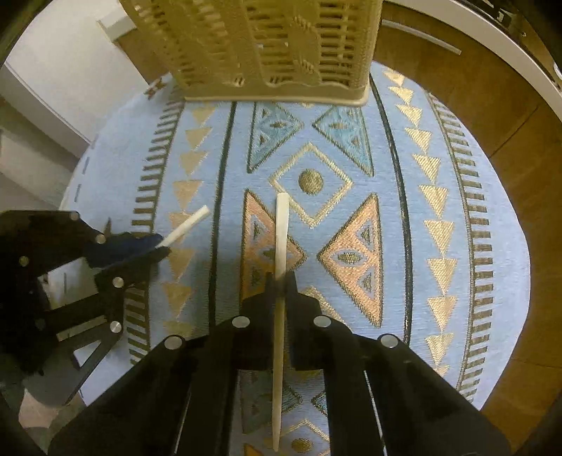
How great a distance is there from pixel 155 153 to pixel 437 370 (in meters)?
0.308

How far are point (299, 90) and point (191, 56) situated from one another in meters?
0.097

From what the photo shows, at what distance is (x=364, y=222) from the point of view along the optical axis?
13.5cm

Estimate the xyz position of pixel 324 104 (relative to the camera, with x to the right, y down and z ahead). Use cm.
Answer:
(3.7, -10.6, 16.0)

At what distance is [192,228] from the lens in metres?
0.152

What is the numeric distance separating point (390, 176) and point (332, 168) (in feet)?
0.143

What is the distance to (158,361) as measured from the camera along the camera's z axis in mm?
56

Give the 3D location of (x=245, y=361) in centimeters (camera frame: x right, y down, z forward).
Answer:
(-1.2, 4.7, 6.5)

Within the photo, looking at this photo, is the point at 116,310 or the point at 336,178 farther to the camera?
the point at 336,178

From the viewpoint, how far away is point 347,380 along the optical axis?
2.04 inches

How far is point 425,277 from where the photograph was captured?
12.0 cm

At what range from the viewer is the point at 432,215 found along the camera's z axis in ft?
0.419

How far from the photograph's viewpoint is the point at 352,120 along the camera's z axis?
15.3 centimetres

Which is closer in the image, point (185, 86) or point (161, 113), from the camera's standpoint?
point (185, 86)

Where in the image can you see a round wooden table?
(509, 147)

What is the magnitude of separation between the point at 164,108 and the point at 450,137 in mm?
296

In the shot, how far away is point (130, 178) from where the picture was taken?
176mm

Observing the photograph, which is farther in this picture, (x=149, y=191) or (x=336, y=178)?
(x=149, y=191)
